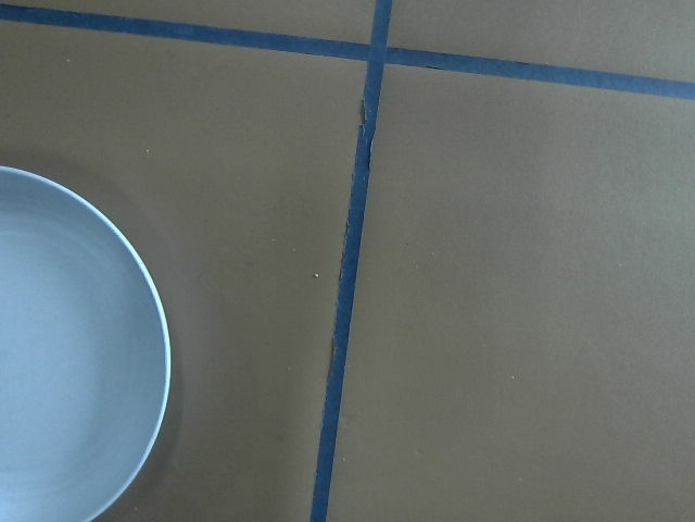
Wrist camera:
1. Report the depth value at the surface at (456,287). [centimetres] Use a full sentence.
In camera coordinates, the surface at (456,287) has a depth of 30.8 centimetres.
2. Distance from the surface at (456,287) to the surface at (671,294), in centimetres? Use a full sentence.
The 3D distance between the surface at (671,294) and the surface at (456,287) comes to 13.1 centimetres.
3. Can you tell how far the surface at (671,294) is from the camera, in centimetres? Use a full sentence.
The camera sees the surface at (671,294) at a depth of 30.5 centimetres.
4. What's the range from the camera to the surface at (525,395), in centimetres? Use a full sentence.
The surface at (525,395) appears at a camera distance of 30.9 centimetres.
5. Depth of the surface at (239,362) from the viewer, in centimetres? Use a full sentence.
The surface at (239,362) is at a depth of 31.2 centimetres.
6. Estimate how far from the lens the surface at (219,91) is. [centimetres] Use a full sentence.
The camera is separated from the surface at (219,91) by 30.8 centimetres.
